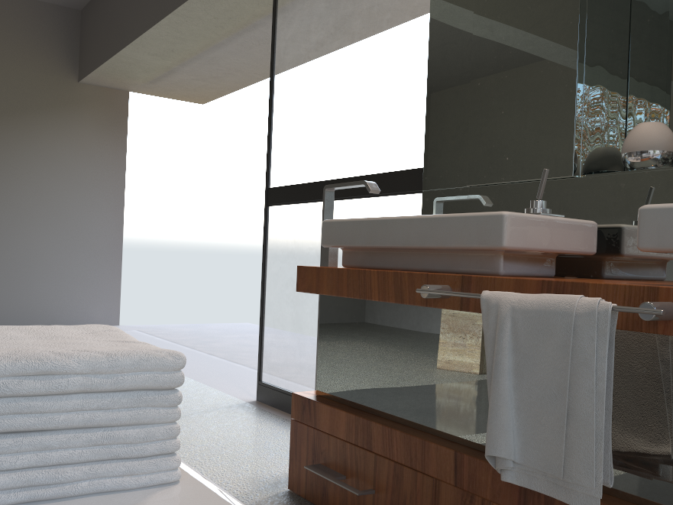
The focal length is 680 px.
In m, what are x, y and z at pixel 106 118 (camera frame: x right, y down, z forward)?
(-2.23, -1.30, 6.56)

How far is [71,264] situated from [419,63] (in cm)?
375

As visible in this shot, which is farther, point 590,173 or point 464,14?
point 464,14

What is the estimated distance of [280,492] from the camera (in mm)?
2101

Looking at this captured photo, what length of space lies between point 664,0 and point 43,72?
572 centimetres

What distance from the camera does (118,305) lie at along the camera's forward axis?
262 inches

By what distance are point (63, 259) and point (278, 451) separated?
4.52 m

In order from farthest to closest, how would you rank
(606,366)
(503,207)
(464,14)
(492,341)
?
1. (464,14)
2. (503,207)
3. (492,341)
4. (606,366)

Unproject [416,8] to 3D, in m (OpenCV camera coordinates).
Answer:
(1.00, -3.04, 8.45)

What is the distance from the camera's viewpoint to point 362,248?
2025mm

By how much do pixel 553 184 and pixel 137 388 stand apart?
60.7 inches

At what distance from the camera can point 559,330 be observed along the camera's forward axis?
4.01 feet

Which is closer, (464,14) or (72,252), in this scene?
(464,14)

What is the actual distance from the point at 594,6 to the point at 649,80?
0.26 m

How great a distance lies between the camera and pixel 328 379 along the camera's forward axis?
2.05 metres

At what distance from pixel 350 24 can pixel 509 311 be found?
27.3 feet

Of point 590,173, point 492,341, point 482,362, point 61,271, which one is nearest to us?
point 492,341

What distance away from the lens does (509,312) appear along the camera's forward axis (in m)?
1.32

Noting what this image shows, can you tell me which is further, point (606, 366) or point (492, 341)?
point (492, 341)

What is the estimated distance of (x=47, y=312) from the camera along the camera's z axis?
247 inches

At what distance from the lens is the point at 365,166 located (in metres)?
5.22

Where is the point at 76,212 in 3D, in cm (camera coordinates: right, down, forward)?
(-248, -38, 641)

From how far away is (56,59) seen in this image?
6.29 m
